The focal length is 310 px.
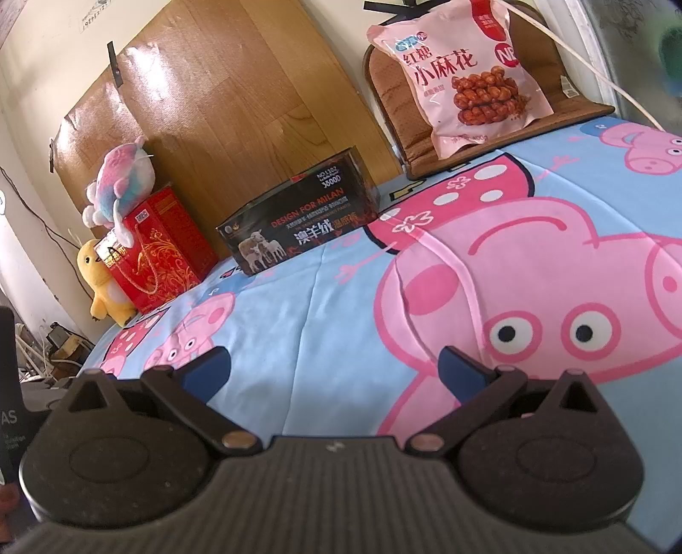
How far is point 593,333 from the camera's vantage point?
113 millimetres

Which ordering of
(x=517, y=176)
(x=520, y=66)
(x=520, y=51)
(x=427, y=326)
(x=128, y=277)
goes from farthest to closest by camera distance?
(x=128, y=277) > (x=520, y=51) > (x=520, y=66) > (x=517, y=176) > (x=427, y=326)

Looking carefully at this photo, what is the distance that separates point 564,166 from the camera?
0.237m

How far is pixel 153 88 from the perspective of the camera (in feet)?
1.593

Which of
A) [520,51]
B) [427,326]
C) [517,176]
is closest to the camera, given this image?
[427,326]

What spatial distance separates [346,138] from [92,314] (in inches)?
26.93

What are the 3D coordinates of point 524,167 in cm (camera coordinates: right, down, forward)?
(20.1, -11.0, 27.7)

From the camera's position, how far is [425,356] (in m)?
0.166

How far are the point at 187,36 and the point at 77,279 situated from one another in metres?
0.735

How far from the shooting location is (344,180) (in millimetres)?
349

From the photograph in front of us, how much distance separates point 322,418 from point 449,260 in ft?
0.464

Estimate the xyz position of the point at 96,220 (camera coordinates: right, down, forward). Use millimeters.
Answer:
(-483, -107, 514)

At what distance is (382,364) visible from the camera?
0.586 feet

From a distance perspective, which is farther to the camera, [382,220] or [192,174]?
[192,174]

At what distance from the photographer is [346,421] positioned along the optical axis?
0.157 meters

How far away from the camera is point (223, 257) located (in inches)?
25.69

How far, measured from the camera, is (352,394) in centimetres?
17.1

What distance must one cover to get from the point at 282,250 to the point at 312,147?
0.791ft

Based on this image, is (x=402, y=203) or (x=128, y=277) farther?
(x=128, y=277)

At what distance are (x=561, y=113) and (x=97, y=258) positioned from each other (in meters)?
0.934

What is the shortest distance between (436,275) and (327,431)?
0.420 ft

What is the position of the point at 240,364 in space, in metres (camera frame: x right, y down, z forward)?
(-0.078, 0.078, 0.253)
